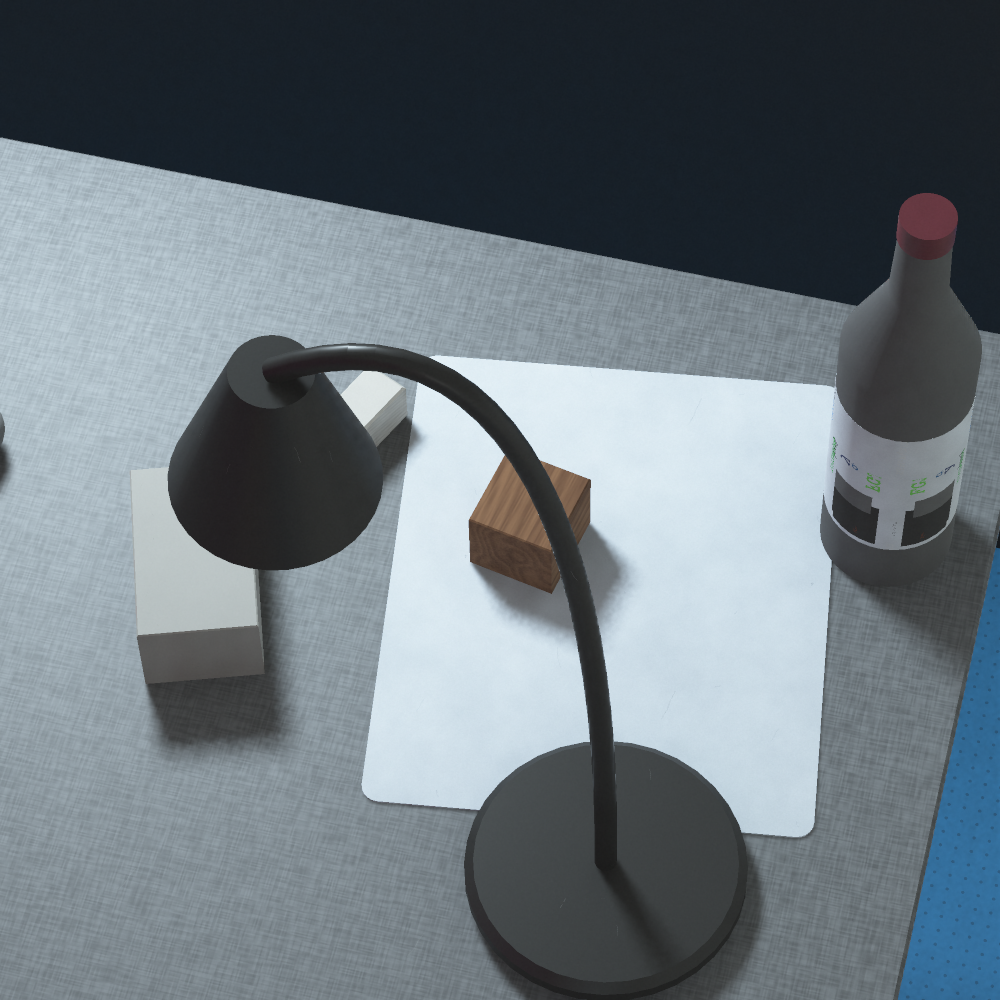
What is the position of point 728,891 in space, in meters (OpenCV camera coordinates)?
(0.123, 0.211, 2.029)

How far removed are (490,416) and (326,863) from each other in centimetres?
45.3

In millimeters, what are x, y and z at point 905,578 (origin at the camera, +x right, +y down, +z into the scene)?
(231, 45, 2146)

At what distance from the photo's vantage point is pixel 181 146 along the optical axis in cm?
273.7

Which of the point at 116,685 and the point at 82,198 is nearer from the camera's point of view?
the point at 116,685

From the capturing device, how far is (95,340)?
7.394 ft

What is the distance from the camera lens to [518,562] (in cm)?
213.9

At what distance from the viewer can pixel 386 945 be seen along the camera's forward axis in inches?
80.17

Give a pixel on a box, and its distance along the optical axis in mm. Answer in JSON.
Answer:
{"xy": [188, 596], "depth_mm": 2094}

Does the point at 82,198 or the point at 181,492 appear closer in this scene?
the point at 181,492

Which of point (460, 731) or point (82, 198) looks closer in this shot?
point (460, 731)

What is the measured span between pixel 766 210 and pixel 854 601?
54.4cm

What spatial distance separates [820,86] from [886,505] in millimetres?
502

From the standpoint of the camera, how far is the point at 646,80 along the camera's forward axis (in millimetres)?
2539

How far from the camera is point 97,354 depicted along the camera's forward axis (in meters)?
2.248

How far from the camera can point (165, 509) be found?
2125 millimetres

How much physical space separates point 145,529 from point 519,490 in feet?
0.696

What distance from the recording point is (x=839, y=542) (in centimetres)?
213.8
